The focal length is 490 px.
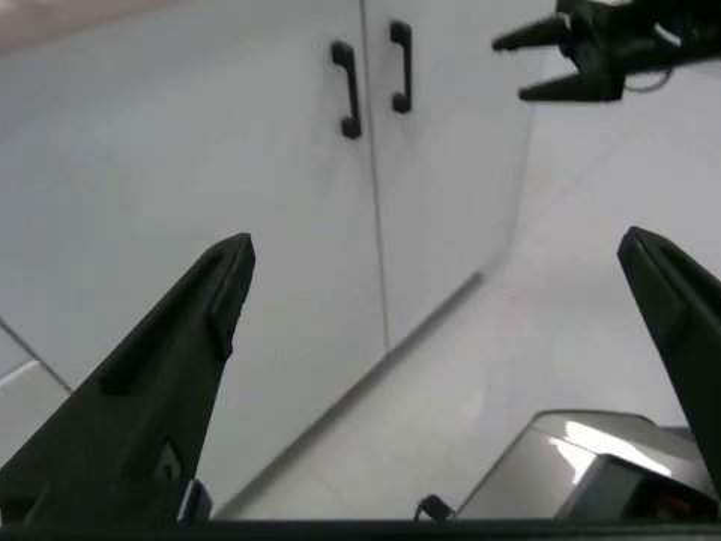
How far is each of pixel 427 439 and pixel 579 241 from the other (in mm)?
632

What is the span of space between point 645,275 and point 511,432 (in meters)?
0.852

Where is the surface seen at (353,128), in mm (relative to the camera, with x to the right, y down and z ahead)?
(-7, -154, 541)

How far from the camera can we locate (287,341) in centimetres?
66.2

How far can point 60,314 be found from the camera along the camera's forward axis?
1.403 feet

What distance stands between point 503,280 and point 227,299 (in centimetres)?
106.2

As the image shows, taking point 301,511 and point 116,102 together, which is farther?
point 301,511

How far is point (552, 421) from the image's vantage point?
2.173 feet

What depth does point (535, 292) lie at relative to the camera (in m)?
1.088

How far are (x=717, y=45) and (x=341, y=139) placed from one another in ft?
1.205

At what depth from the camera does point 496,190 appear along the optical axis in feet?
2.972

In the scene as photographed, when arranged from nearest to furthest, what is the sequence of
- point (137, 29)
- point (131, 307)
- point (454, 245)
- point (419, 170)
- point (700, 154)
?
1. point (137, 29)
2. point (131, 307)
3. point (419, 170)
4. point (454, 245)
5. point (700, 154)

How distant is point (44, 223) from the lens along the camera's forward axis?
389mm

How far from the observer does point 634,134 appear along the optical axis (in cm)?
146.3

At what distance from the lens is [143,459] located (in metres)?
0.079

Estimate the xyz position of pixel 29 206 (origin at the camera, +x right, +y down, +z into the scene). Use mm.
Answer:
(-237, -46, 377)

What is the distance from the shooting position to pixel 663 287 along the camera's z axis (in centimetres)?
10.6

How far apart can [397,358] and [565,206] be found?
633 mm

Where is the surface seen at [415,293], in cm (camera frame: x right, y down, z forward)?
(9.6, 4.1, 85.9)

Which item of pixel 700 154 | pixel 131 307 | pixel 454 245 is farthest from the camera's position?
pixel 700 154

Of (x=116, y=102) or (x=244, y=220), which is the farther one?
(x=244, y=220)

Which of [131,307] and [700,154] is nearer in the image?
[131,307]

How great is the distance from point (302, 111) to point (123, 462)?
482 millimetres
